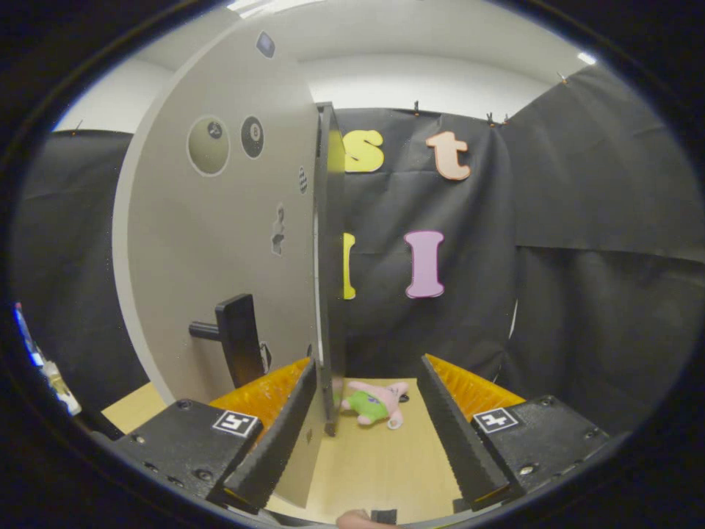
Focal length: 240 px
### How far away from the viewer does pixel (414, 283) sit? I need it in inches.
36.0

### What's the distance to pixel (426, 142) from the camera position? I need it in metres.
0.842

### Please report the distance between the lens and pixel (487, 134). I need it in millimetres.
782

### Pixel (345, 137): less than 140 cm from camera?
yes

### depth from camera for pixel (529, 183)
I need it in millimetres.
678

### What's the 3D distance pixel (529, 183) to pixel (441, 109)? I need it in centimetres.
58.6

